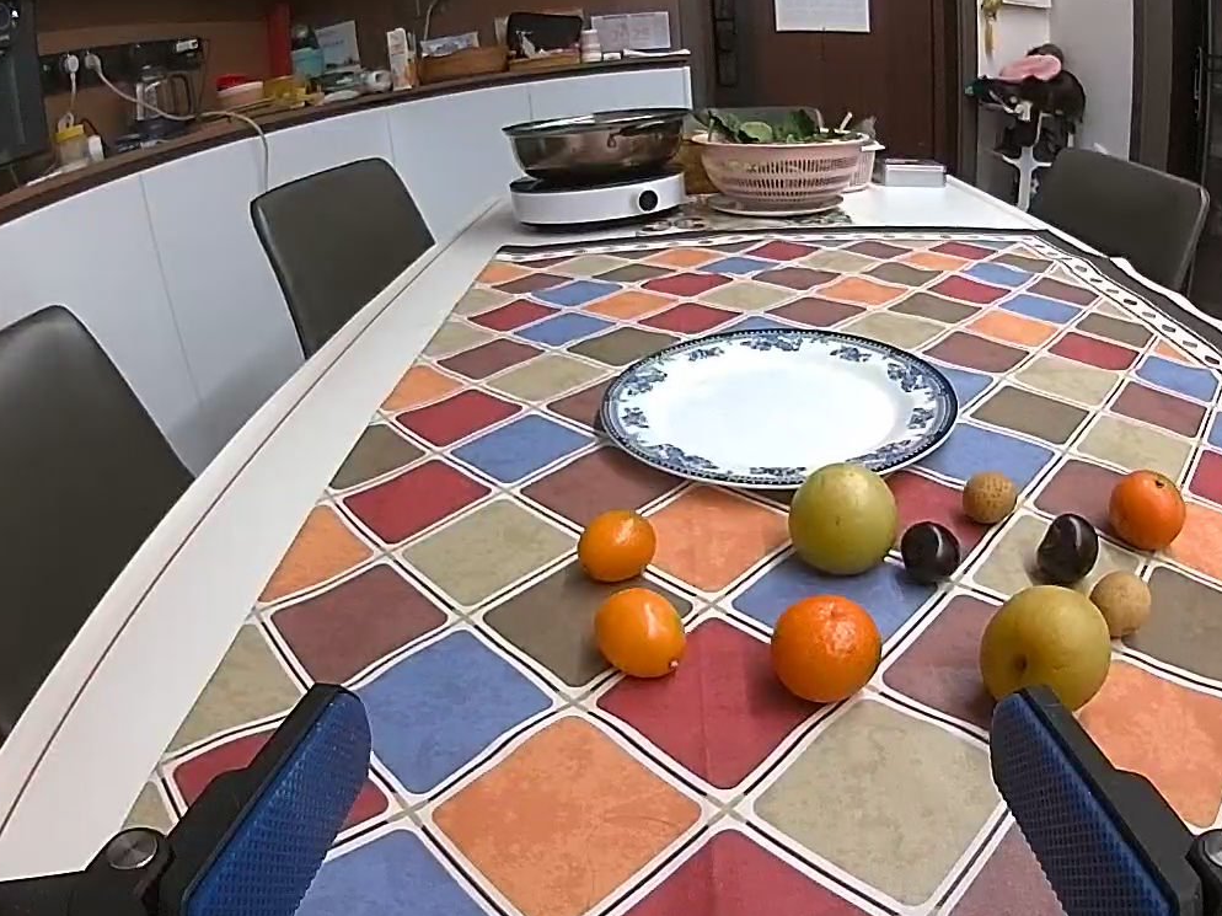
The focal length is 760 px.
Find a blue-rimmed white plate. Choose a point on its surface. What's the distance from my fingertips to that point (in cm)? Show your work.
Where the fingertips would meet: pixel (678, 674), depth ~ 13.1 cm
Blue-rimmed white plate: pixel (760, 410), depth ~ 47.1 cm
Ahead = object depth - fingertip depth = 47.1 - 13.1 = 34.0 cm
Right of the fingertips ~ 5.1 cm
Down from the fingertips ~ -7.7 cm
Distance = sqrt(ahead**2 + right**2 + down**2) = sqrt(34.0**2 + 5.1**2 + (-7.7)**2) = 35.2 cm
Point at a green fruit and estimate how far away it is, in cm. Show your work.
Position in the image: (842, 509)
Edges: (842, 462), (842, 576)
Size in pixels = 576 - 462 = 114 px
Real size ~ 4.9 cm
Depth = focal length * real size / size in pixels = 760 * 4.9 / 114 = 32.7 cm
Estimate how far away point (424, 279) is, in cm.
83.3
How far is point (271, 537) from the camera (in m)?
0.384
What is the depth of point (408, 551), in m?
0.367
